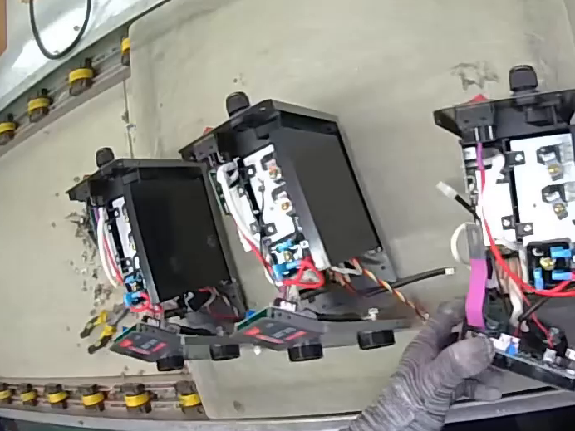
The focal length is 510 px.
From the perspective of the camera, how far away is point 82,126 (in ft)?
2.916

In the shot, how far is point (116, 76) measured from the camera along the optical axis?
846 millimetres

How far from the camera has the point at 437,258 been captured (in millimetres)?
538

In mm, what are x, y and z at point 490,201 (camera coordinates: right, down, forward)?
(158, -11, 377)

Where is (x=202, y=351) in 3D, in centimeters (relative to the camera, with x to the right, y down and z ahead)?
(-13.6, 19.5, 74.0)

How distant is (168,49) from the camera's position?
705 mm

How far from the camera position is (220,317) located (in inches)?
26.62

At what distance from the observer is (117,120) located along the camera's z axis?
86.6 centimetres

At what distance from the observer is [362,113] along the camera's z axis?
0.571m

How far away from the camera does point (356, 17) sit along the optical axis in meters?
0.565

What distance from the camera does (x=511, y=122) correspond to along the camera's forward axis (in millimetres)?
374
